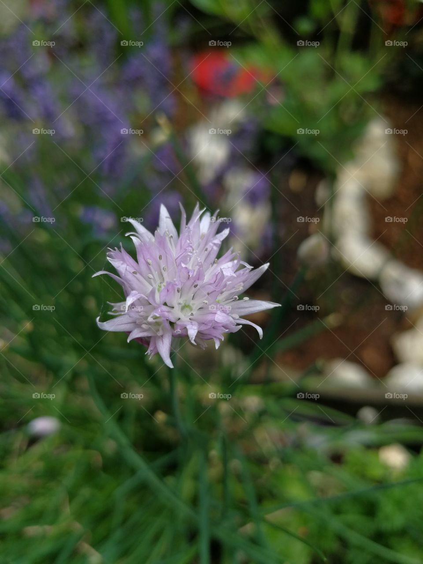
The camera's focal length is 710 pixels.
Along the camera's viewing axis, the flower petal at pixel <251, 306> is 12.8 centimeters out.
The distance between the lens and the flower stem at pixel <175, 398> is 14.0 centimeters.
